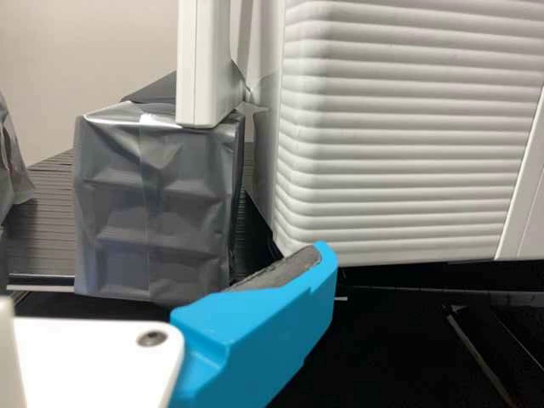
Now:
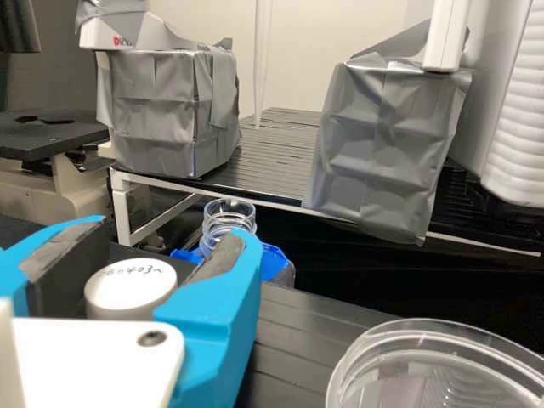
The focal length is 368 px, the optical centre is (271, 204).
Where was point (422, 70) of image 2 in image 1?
[179, 126]
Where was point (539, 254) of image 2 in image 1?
[346, 298]
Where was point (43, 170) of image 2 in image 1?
out of view
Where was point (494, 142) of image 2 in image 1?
[276, 196]
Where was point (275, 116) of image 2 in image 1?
hidden
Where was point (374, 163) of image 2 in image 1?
[152, 233]
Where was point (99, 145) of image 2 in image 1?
out of view
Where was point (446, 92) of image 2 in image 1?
[212, 148]
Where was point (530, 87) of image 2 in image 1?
[292, 142]
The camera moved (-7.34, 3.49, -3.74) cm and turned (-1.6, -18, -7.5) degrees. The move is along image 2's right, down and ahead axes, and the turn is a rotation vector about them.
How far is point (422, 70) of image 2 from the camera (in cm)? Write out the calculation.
Same point in image 1: (179, 126)
Lens distortion: small
With the camera's turn undone = (179, 126) rotated by (1.6, 18, 7.5) degrees = (307, 113)
Parallax in x = 307 - 422 = -115 px
Pixels from centre = 307 - 271 = 36 px
Depth = (focal length * move right - pixels from centre * move ahead) / parallax = (368 * (-7.34) - 36 * (-3.74)) / (-115) = (-2701.12 - (-134.64)) / (-115) = -2566.48 / (-115) = 22.3 cm
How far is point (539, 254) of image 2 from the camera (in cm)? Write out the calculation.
Same point in image 1: (346, 298)
Lens distortion: too large to triangulate
Depth ~ 27.9 cm
